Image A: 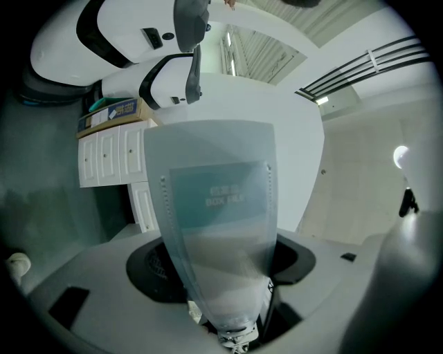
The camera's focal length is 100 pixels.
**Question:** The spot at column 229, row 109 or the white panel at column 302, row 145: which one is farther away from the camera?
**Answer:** the white panel at column 302, row 145

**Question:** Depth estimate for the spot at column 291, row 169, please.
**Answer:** 142.0 cm

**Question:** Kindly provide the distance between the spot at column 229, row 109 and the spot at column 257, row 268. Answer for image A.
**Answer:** 142.6 cm

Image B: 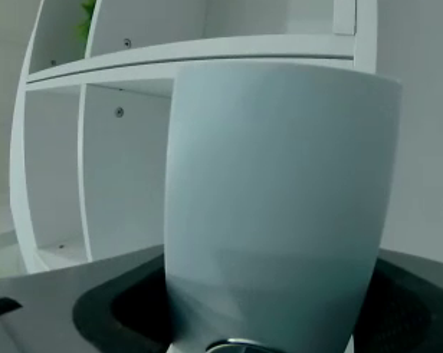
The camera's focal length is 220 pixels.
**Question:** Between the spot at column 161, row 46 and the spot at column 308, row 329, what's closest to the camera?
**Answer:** the spot at column 308, row 329

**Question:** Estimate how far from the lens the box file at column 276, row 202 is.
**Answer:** 5.1 cm

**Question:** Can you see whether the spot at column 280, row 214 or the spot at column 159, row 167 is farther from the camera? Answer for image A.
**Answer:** the spot at column 280, row 214

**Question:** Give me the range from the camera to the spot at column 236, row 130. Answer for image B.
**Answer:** 5.0 cm

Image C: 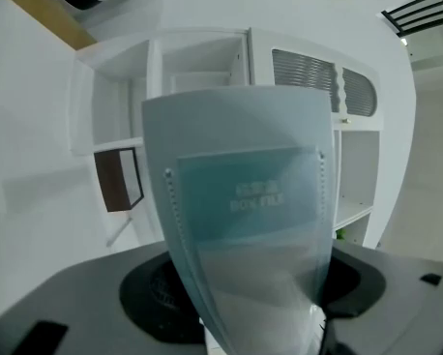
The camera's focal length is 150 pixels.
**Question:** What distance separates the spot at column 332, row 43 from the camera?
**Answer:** 40.9 cm

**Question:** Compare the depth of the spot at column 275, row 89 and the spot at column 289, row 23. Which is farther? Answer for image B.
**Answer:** the spot at column 289, row 23

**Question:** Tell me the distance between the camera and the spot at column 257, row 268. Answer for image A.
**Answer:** 7.0 cm

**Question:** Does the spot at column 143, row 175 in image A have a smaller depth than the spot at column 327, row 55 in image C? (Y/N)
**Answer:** N

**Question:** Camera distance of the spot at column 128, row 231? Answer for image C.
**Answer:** 60.7 cm

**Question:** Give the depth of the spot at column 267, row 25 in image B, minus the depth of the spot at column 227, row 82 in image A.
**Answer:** -78.3 cm

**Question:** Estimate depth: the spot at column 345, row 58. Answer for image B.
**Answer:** 11.1 cm

